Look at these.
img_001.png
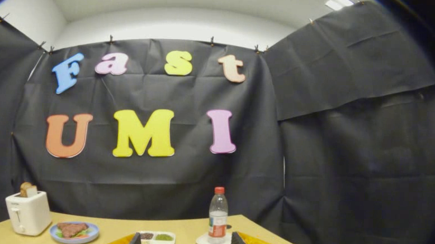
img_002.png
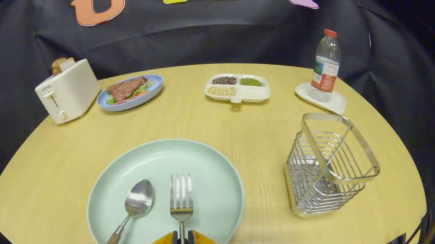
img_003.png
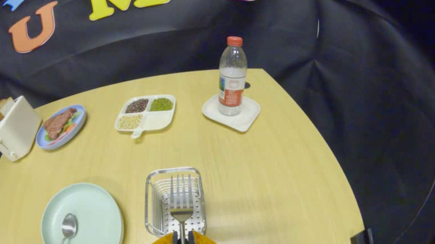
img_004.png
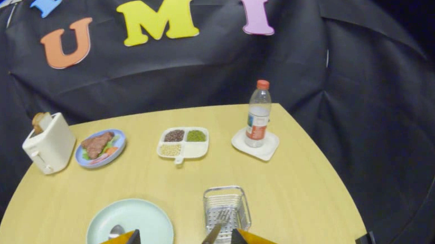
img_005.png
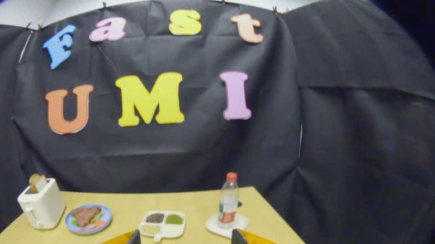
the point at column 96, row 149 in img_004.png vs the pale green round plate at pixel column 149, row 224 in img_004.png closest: The pale green round plate at pixel column 149, row 224 in img_004.png
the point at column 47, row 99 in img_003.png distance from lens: 62.1 centimeters
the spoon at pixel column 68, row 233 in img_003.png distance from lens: 17.8 centimeters
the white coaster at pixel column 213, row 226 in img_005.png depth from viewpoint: 49.9 centimeters
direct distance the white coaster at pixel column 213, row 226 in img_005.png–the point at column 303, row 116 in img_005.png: 86.8 centimeters
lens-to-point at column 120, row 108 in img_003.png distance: 50.5 centimeters
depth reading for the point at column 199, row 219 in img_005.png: 55.7 centimeters
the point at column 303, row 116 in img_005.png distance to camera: 101.6 centimeters
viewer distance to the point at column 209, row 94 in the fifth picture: 94.7 centimeters
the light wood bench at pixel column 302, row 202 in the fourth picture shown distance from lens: 36.2 centimeters
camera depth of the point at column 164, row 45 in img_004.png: 74.1 centimeters
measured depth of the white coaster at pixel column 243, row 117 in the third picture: 45.9 centimeters
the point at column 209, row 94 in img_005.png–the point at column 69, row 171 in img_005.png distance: 92.7 centimeters
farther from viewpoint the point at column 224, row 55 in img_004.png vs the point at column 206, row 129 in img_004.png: The point at column 224, row 55 in img_004.png
